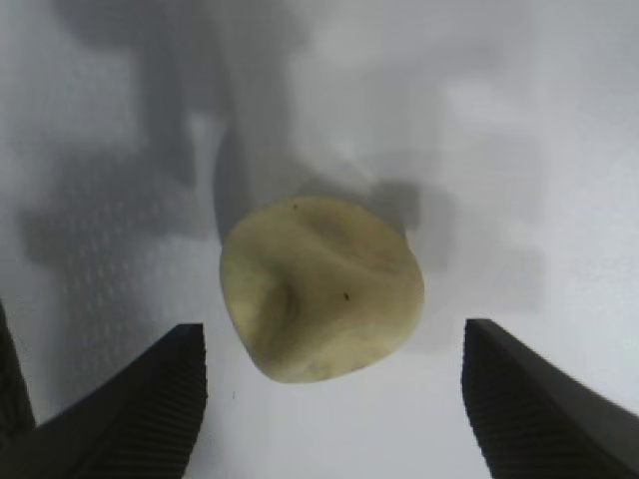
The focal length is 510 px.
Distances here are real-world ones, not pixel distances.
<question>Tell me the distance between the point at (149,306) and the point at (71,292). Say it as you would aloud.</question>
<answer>Four centimetres.</answer>
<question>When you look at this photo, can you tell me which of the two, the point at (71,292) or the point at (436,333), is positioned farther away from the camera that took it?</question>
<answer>The point at (71,292).</answer>
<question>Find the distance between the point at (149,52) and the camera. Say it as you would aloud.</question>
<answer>Nineteen centimetres.</answer>
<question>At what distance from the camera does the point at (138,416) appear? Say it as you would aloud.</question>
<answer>Eight centimetres.</answer>
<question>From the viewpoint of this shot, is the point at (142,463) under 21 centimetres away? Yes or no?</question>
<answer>Yes.</answer>
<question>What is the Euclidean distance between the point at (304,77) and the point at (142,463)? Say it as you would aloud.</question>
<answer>Fourteen centimetres.</answer>
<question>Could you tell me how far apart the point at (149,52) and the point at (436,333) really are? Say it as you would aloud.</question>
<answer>Fifteen centimetres.</answer>
